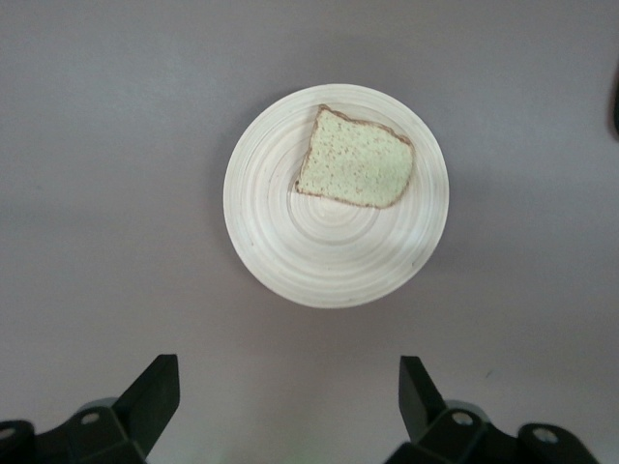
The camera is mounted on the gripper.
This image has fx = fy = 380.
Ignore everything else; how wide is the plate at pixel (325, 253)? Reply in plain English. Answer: Somewhere near 300 mm.
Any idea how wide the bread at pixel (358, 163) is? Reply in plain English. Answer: 139 mm or so.
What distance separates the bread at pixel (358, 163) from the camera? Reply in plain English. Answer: The depth is 492 mm.
